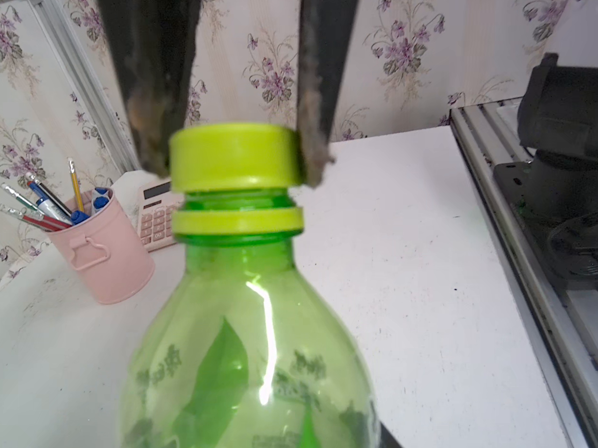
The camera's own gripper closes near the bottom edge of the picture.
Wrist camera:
tool tip to the yellow-green cap @ (232, 158), distance please
Answer in a sentence. Distance is 7.4 cm.
I'm aiming for the pink pen cup @ (103, 248): left or right from here? Tell me briefly. Hmm, left.
What forward distance along the gripper's pointing direction separates the fingertips from the pink pen cup @ (103, 248)? Tell me briefly. Approximately 28.1 cm.
